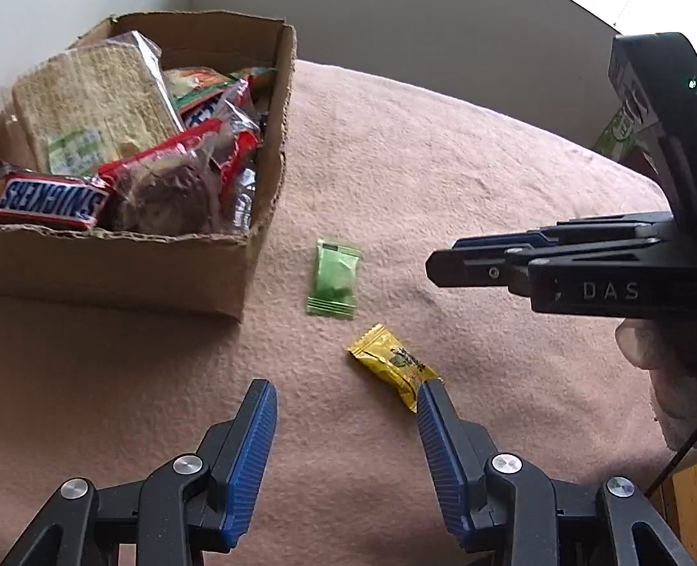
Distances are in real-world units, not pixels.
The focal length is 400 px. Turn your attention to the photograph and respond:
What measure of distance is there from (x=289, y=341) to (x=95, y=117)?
15.3 cm

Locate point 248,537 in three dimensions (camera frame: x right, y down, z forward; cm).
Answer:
(-4.0, 10.2, 13.0)

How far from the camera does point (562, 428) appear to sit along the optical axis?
0.20m

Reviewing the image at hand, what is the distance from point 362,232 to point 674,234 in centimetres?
17.7

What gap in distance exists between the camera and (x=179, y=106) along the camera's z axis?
0.772 ft

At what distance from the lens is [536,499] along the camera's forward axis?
0.197 ft

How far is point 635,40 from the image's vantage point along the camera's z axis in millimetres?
95

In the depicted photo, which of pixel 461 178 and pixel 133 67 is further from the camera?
pixel 461 178

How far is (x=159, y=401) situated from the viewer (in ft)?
0.50

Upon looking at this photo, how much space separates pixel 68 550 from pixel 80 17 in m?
0.47

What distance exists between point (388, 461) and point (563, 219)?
0.29m

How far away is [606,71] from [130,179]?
1.09 m

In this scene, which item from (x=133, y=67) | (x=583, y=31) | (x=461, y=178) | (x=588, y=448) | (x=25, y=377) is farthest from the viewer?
(x=583, y=31)

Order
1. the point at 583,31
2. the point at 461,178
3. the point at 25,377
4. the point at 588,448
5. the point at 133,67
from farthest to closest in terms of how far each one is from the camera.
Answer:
the point at 583,31, the point at 461,178, the point at 588,448, the point at 133,67, the point at 25,377

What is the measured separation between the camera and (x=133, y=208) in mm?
137

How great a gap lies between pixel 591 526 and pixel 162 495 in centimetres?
8.4

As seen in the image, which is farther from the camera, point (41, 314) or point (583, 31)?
point (583, 31)

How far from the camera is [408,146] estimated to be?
0.32 meters

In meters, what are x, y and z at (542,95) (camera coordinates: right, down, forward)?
(0.491, -0.475, 0.829)

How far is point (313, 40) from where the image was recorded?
72.4 centimetres

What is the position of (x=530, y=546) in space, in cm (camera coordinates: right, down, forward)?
(2.9, 4.2, 4.8)

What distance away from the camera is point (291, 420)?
16.5 cm

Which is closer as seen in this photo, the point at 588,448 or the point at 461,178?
the point at 588,448
